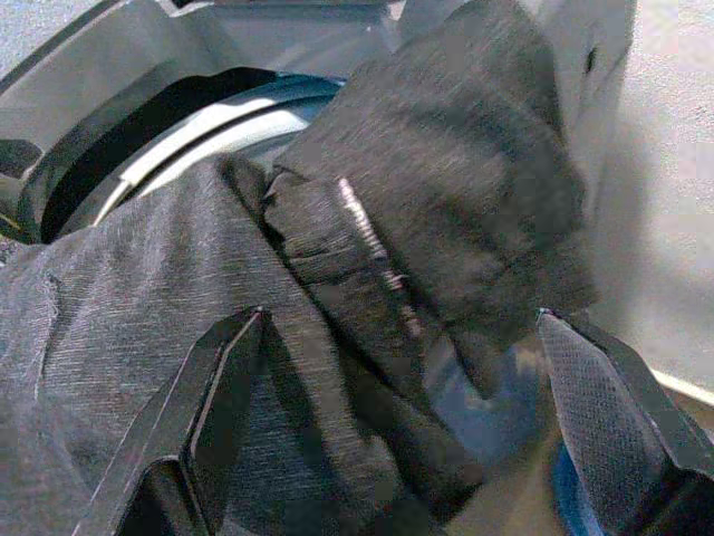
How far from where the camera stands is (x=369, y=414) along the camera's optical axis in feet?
0.403

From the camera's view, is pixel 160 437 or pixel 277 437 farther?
pixel 277 437

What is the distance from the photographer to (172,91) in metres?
0.506

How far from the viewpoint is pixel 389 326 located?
0.125 m

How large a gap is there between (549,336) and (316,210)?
2.67 inches

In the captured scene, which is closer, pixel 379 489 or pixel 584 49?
pixel 379 489

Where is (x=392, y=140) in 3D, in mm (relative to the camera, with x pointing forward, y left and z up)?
(138, -11, 37)

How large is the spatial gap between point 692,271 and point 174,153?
0.639 meters

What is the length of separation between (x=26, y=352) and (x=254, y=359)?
7.6cm

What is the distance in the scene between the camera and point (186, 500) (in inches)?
2.74

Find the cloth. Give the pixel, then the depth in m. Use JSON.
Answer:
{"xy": [424, 223], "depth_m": 0.130}

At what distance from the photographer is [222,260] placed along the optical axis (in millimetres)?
117

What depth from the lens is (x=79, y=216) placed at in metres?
0.483

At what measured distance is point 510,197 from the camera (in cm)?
14.7

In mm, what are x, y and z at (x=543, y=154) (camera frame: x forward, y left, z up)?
(152, -63, 36)

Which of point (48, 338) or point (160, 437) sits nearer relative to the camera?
point (160, 437)

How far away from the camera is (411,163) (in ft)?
0.443

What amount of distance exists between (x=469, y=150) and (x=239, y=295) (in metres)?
0.082
